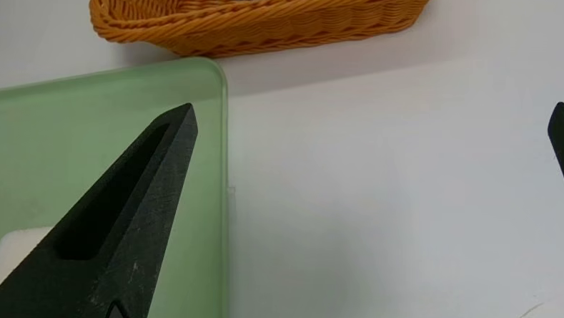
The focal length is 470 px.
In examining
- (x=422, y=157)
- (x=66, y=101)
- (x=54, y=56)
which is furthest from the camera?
(x=54, y=56)

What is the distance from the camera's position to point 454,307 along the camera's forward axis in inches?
11.83

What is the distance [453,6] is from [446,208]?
0.20m

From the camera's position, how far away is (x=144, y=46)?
46.5 cm

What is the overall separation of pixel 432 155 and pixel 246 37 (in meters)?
0.18

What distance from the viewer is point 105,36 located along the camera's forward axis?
1.183 ft

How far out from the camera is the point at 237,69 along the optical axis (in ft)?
1.41

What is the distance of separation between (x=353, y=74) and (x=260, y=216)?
0.15 m

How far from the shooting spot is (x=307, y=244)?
0.34 m

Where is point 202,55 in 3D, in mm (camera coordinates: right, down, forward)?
(-72, -95, 433)

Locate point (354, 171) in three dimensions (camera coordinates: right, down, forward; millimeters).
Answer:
(57, 10, 360)

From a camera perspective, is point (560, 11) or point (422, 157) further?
point (560, 11)

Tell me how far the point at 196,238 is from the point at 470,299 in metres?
0.20

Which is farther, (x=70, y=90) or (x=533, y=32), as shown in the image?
(x=70, y=90)

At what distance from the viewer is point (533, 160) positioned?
0.33 metres

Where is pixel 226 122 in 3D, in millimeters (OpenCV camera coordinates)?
(-46, -32, 403)

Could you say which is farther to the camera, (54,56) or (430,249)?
(54,56)

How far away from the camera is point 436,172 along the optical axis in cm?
34.4

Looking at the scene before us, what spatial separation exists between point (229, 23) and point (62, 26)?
0.25 m

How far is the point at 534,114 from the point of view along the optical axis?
1.139ft

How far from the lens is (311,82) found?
405mm

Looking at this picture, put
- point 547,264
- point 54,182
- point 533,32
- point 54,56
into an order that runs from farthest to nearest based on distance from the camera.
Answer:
point 54,56, point 54,182, point 533,32, point 547,264

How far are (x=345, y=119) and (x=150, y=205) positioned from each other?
0.993 ft
